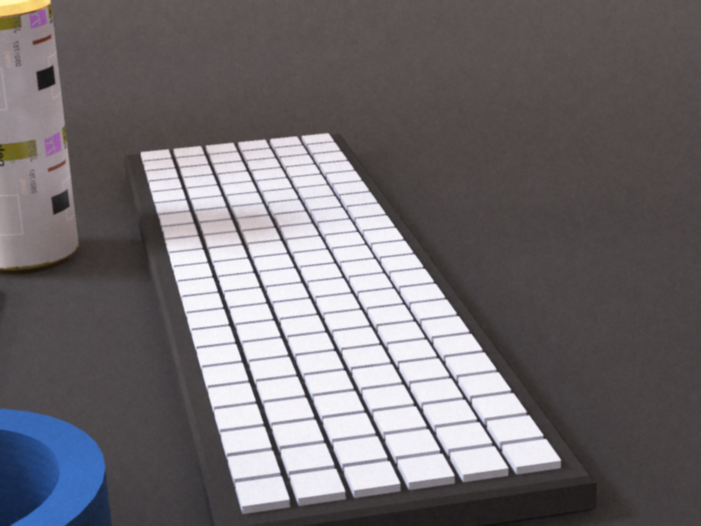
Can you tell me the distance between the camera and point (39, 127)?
0.734 metres

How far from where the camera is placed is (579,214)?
2.640 ft

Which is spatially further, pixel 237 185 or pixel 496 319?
pixel 237 185

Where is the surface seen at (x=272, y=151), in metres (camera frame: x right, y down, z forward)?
(-0.045, -0.065, 0.886)

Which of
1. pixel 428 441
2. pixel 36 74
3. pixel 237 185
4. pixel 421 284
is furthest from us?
pixel 237 185

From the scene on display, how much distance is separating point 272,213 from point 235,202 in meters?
0.026

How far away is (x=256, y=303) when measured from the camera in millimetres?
667

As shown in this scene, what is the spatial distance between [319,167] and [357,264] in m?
0.159

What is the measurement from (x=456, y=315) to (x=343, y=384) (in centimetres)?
8.0

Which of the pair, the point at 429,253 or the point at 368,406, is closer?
the point at 368,406

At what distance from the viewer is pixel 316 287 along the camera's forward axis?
0.680 meters

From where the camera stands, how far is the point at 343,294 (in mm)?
674

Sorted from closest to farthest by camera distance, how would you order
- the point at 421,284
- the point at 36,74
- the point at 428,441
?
the point at 428,441 → the point at 421,284 → the point at 36,74

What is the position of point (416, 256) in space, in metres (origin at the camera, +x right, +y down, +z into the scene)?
(0.031, -0.003, 0.719)

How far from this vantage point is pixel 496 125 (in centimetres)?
96.4

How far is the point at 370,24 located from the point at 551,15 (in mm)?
150

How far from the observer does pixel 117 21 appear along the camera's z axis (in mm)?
1303

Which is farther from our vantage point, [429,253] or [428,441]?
[429,253]

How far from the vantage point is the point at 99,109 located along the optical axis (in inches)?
40.99

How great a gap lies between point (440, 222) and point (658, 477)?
0.927ft

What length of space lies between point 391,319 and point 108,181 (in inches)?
11.89

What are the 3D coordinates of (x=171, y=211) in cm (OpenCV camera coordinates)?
(-9.2, -2.6, 78.5)

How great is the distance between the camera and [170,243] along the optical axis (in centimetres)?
74.1
